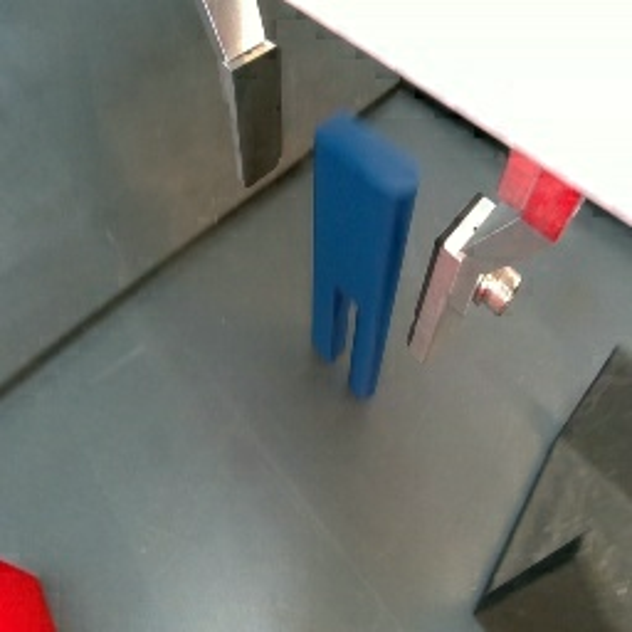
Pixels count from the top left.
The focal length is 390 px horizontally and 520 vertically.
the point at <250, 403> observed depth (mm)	198
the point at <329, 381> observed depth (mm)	204
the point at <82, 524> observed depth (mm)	169
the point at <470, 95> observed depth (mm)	74
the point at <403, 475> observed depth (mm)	181
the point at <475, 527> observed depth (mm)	170
